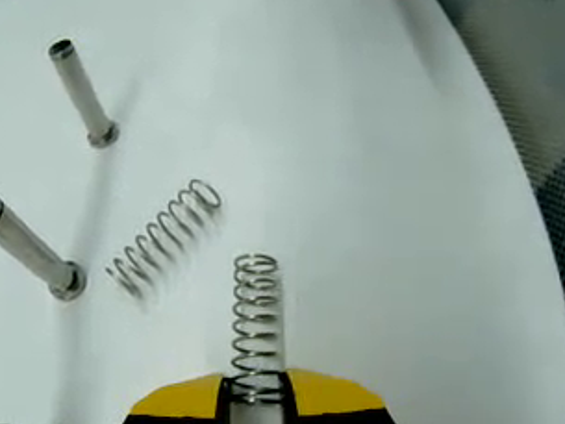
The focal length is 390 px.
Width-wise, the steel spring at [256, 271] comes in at 17 millimetres.
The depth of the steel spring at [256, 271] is 148 millimetres.
